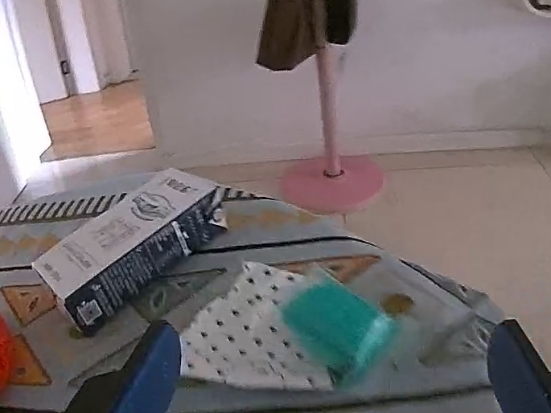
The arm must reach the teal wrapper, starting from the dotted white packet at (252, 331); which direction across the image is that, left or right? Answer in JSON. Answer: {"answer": "right"}
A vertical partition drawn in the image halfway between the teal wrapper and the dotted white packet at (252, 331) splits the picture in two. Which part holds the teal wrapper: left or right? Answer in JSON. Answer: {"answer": "right"}
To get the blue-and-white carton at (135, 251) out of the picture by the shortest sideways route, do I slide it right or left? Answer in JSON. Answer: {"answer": "left"}
